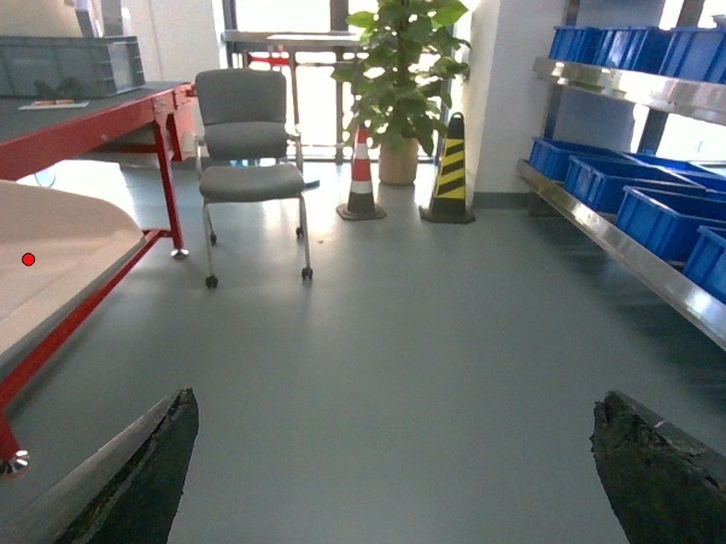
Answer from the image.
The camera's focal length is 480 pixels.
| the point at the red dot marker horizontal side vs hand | Left. |
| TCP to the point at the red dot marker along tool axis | 207 mm. |
